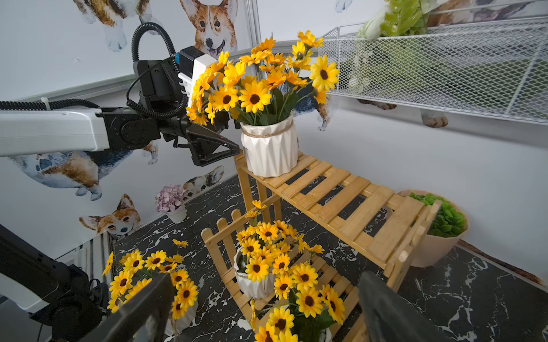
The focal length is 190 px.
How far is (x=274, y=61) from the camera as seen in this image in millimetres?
245

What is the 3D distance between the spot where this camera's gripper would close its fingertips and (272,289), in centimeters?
36.5

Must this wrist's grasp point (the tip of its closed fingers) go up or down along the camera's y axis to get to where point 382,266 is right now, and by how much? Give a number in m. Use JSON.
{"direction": "down", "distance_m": 0.033}

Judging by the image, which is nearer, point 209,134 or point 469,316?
point 209,134

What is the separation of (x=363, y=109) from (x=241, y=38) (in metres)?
0.51

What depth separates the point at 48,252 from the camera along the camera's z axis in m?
0.60

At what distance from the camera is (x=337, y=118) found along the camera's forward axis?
622 millimetres

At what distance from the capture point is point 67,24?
18.02 inches

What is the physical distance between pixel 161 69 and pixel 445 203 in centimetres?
61.3

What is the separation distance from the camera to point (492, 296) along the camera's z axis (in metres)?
0.38

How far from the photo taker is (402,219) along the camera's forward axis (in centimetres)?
21.2

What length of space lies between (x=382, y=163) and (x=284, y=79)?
460 mm

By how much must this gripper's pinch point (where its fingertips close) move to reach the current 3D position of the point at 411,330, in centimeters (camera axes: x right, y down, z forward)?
(4.7, -0.2, -3.2)

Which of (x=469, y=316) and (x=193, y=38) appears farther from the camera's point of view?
(x=193, y=38)

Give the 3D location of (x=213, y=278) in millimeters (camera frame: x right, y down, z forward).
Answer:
(-135, 250, 490)

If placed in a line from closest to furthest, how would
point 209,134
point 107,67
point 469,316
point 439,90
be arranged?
point 209,134 → point 439,90 → point 469,316 → point 107,67

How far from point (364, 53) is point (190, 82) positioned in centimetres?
33.0

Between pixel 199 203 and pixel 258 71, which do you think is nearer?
pixel 258 71

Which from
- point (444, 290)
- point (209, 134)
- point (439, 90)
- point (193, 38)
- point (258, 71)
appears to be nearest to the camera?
point (258, 71)

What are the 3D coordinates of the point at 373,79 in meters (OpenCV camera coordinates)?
(0.215, -0.174, 0.383)

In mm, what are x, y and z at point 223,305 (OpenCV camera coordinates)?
(-96, 281, 437)

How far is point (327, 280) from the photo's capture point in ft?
1.39

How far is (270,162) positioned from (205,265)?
14.80 inches

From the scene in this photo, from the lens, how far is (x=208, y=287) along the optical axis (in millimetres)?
473

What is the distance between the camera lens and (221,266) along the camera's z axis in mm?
459

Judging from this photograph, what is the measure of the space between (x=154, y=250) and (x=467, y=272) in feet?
2.62

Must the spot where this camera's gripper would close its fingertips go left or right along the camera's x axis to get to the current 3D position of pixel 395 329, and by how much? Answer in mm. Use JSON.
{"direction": "right", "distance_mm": 47}
